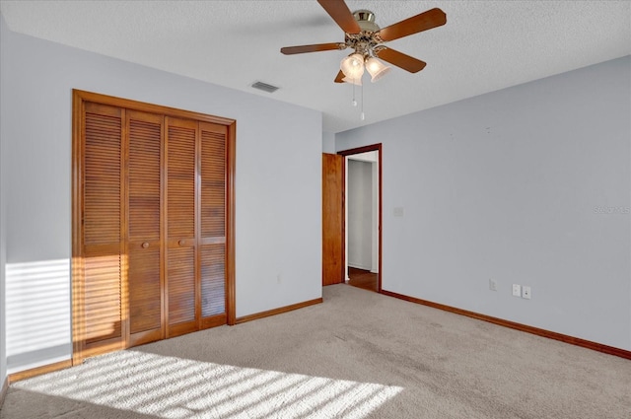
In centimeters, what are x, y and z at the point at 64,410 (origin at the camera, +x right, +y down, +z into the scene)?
(-155, 124, 195)

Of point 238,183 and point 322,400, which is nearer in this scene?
point 322,400

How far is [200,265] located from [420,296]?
281 centimetres

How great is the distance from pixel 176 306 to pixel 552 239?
12.2ft

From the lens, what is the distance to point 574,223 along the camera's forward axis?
9.74 ft

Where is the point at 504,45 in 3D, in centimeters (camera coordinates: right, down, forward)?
(150, -130, 251)

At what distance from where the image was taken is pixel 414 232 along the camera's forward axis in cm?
427

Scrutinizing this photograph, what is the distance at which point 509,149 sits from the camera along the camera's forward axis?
340 centimetres

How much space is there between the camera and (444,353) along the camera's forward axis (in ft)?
9.01

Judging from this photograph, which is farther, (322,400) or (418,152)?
(418,152)

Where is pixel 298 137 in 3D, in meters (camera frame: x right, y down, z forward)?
(-0.22, -0.90, 3.96)

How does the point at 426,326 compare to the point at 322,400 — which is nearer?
the point at 322,400

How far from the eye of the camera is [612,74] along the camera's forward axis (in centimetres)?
276

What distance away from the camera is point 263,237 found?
143 inches

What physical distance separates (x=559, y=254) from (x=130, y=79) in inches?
169

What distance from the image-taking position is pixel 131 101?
2.77 meters

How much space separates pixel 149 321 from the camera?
2.90 meters

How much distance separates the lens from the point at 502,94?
345 centimetres

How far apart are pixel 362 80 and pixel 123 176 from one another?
7.91ft

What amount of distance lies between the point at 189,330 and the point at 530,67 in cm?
409

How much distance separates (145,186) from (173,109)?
0.77 m

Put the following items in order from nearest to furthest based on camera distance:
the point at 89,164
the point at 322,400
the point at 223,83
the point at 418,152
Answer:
1. the point at 322,400
2. the point at 89,164
3. the point at 223,83
4. the point at 418,152

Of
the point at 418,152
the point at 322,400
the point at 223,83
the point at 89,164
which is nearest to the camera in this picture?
the point at 322,400
